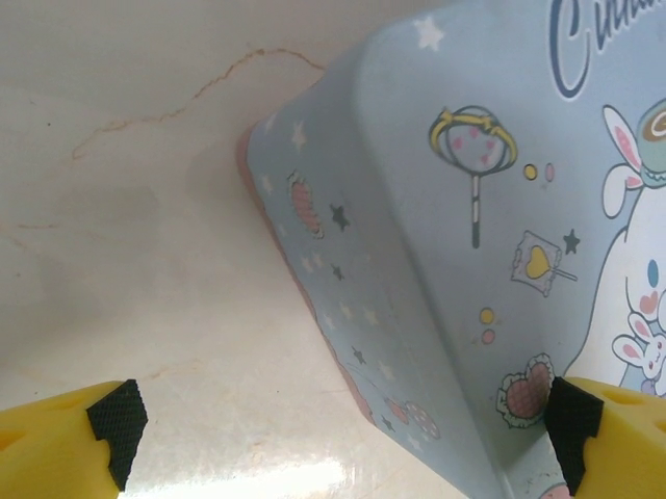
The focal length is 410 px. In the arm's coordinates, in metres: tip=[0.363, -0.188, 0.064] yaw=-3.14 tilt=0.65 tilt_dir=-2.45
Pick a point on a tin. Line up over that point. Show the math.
Tin: at (437, 260)
Spot straight below the gripper: (265, 348)
Offset right in the image ~ 0.005 m
Offset up in the image ~ 0.033 m
Image right, in the arm's axes = (cos(yaw), sin(yaw)) = (cos(-3.14), sin(-3.14)) = (-1.000, -0.002)
Image up, in the arm's axes = (-sin(yaw), cos(yaw)) = (0.002, -1.000)
Move = offset right * image right + offset up * image up = 0.005 * (-1.000, -0.002) + 0.033 * (0.002, -1.000) = (-0.005, -0.033) m
Goal = tip + move = (0.363, -0.188) + (-0.005, -0.033) = (0.358, -0.221) m
Length of the move = sqrt((-0.005)**2 + (-0.033)**2) = 0.033 m
Already lined up (within 0.02 m)? 0.033 >= 0.02, so no
